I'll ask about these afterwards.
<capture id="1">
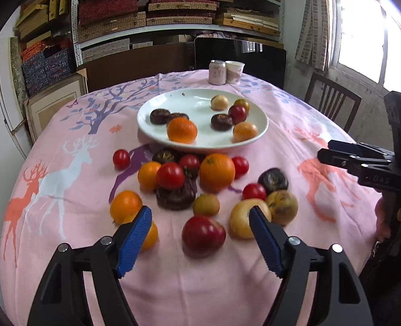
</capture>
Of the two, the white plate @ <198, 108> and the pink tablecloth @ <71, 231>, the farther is the white plate.
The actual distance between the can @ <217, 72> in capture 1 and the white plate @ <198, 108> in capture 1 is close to 26cm.
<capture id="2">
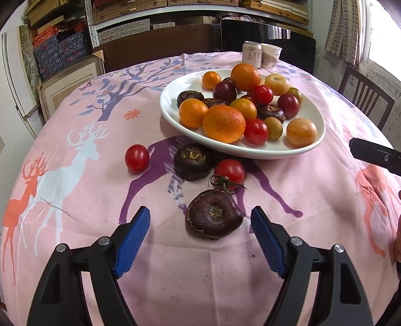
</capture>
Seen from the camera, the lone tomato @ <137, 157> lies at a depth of 16cm.
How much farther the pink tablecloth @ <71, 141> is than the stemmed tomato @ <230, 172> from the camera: 7cm.
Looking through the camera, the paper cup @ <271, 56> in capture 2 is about 40cm away.
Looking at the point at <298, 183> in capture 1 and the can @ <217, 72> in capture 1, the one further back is the can @ <217, 72> in capture 1.
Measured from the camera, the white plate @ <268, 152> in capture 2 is 14cm away.
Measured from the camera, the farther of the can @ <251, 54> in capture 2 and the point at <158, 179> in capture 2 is the can @ <251, 54> in capture 2.
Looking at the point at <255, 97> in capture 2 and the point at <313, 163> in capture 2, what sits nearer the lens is the point at <313, 163> in capture 2.
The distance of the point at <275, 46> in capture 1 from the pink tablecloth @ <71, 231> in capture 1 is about 190cm.
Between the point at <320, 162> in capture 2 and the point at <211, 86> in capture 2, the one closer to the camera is the point at <320, 162> in capture 2.
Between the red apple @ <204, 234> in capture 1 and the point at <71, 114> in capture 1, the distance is 57cm.
